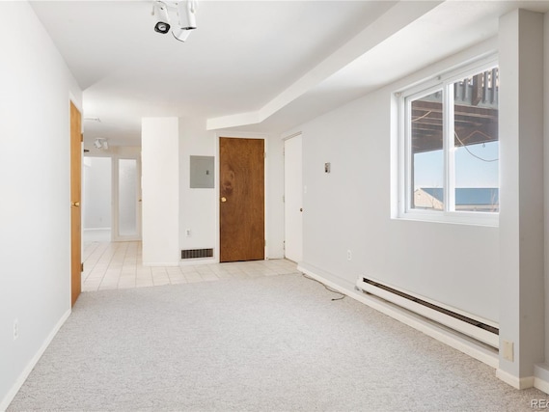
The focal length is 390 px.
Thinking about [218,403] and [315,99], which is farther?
[315,99]

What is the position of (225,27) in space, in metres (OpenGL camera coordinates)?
(-0.34, 1.25, -2.72)

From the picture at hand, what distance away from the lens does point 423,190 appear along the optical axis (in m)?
3.28

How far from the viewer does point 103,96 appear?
463 centimetres

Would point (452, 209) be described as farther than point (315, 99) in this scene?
No

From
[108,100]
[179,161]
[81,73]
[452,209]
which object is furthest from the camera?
[179,161]

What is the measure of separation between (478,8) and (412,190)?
1656 millimetres

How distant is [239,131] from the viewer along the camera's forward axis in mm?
6189

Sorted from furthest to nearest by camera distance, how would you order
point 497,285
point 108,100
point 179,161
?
point 179,161 > point 108,100 > point 497,285

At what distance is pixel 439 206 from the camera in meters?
3.08

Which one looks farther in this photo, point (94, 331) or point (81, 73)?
point (81, 73)

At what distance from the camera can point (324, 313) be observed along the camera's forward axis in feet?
11.2

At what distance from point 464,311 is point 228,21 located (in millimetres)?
2548

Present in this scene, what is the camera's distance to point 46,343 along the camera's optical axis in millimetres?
2699

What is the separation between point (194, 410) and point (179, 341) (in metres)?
0.97

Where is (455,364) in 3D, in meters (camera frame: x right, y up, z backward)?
(1.11, -0.97, -2.34)

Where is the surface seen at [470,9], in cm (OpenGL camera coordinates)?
(105, 105, -205)

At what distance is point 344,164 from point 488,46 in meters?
1.97

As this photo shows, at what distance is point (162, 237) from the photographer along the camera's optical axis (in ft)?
19.3

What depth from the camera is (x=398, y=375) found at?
7.25 ft

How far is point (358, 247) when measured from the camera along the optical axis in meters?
4.01

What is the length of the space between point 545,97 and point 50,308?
11.2 ft

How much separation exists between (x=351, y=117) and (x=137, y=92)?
241cm
